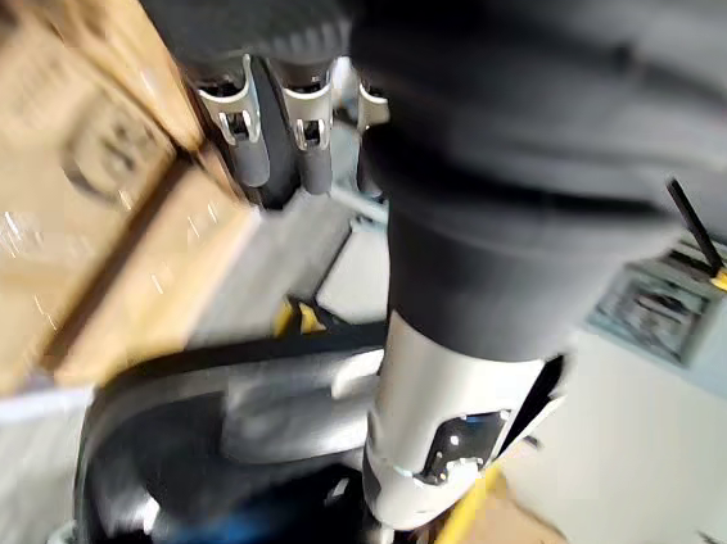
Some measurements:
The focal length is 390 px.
measured distance the spot at (253, 116) to the spot at (233, 63) (cm) = 4.3
distance between the spot at (157, 358) and the spot at (506, 221) (cm) = 17.1
measured depth of the spot at (233, 63) (cm) = 10.5
the spot at (236, 137) distance from lens (cm) = 15.8
direct distance the spot at (236, 137)–the spot at (613, 193) (cm) = 13.8
larger camera distance the spot at (253, 116) or the spot at (613, 193) = spot at (253, 116)
